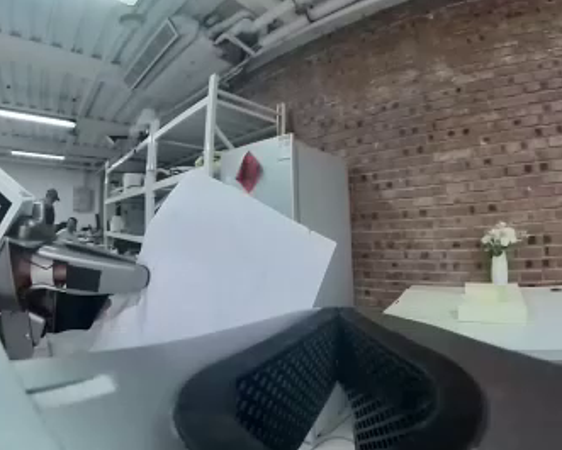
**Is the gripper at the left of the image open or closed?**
The gripper appears to be closed on the edge of a white sheet.

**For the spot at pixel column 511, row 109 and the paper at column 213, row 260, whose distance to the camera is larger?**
The spot at pixel column 511, row 109.

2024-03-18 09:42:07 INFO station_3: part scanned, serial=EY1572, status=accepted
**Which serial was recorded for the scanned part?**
The recorded serial was EY1572.

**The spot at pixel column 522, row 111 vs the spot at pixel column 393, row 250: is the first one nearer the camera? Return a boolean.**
True

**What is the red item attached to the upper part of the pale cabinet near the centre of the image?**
It is a red, diamond-shaped decoration.

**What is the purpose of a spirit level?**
A spirit level is used to check whether a surface is perfectly horizontal or vertical.

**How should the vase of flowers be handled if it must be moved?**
It should be grasped gently around the body of the vase and kept upright so that it does not tip or damage the flowers.

